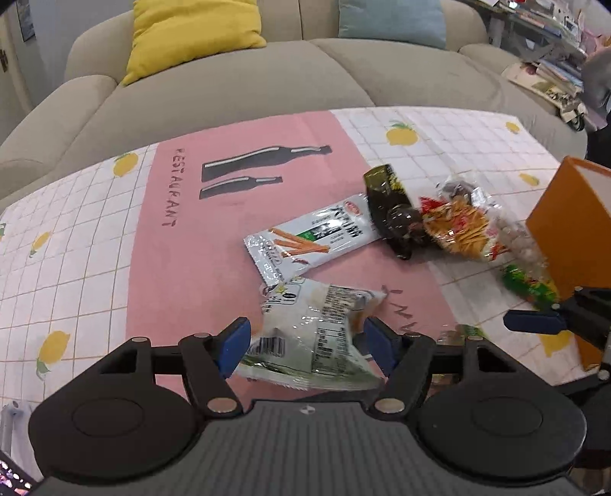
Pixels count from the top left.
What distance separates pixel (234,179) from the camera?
33.2 cm
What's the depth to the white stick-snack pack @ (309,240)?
26.5 cm
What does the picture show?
A black gripper with blue-tipped fingers reaches over several packaged snacks on a lemon-patterned tablecloth with a pink strip, with a beige sofa behind.
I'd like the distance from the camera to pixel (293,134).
39.2 cm
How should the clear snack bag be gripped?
Gently, to avoid crushing its contents.
